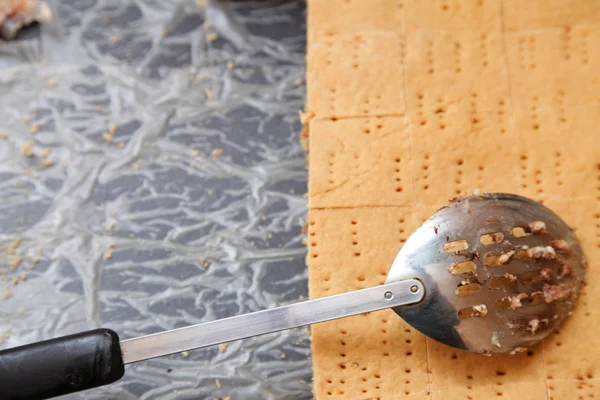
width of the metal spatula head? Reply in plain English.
Somewhere near 78 millimeters.

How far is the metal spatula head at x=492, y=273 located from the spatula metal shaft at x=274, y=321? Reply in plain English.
It's about 110 millimeters.

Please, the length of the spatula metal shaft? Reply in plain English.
Best guess, 150 millimeters.

